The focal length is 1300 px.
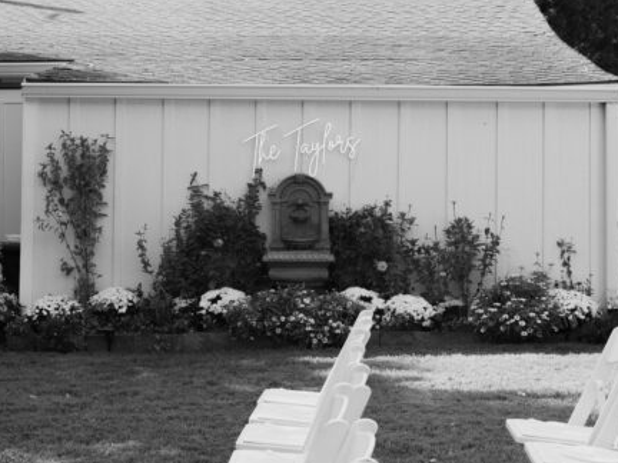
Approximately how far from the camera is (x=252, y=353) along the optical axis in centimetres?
1191

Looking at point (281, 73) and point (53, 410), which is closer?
point (53, 410)

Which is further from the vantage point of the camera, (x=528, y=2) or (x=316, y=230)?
(x=528, y=2)

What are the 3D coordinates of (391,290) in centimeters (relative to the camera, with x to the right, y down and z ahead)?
(85, 61, 1350)

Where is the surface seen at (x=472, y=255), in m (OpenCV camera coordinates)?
(1.69, 0.24, 13.45)

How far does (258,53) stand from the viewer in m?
15.3

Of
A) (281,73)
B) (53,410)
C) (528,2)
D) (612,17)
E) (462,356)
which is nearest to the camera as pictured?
(53,410)

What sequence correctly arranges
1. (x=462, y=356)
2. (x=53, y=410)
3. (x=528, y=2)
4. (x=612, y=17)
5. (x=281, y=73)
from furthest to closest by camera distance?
1. (x=612, y=17)
2. (x=528, y=2)
3. (x=281, y=73)
4. (x=462, y=356)
5. (x=53, y=410)

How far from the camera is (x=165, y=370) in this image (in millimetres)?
10793

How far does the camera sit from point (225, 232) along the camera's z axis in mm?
13275

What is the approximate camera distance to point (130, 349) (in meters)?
12.5

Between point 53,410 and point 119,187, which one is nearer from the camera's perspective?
point 53,410

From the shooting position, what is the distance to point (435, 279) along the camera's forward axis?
13.5 meters

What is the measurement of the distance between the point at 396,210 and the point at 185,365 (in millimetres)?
3444

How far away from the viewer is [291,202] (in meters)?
13.4

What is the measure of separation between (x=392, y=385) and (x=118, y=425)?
2505 millimetres

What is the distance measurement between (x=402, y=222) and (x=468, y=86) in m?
1.56

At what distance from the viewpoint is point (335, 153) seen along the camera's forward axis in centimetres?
1364

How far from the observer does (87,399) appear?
366 inches

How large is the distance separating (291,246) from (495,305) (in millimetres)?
2171

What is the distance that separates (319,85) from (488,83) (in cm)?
175

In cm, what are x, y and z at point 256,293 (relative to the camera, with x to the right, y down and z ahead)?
(-52, 62, 1298)

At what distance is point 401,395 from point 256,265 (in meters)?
4.24
